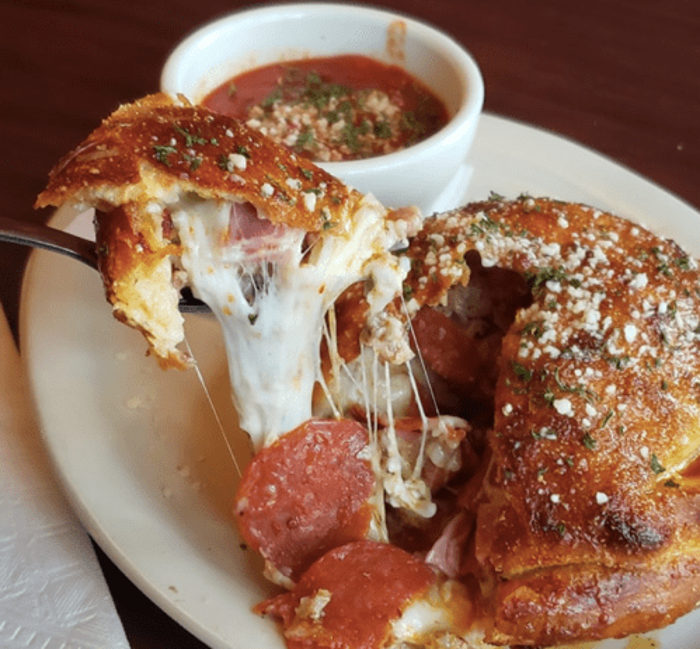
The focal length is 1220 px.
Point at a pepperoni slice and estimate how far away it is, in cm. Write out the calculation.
Position in the image: (307, 495)
Endpoints: (264, 557), (358, 424)
Size in the image = sqrt((358 - 264)^2 + (557 - 424)^2) = 163 px
True size ≈ 3.8 cm
Distance from the camera = focal length * true size / size in the image = 1220 * 3.8 / 163 = 28.4 cm
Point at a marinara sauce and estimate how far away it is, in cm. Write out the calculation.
Position in the image: (334, 105)
Endpoints: (205, 97), (446, 114)
Size in the image = sqrt((446 - 205)^2 + (114 - 97)^2) = 242 px
True size ≈ 7.1 cm
Distance from the camera = focal length * true size / size in the image = 1220 * 7.1 / 242 = 35.8 cm
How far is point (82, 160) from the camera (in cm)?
24.6
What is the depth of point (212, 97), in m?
0.355
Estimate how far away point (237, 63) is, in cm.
36.4
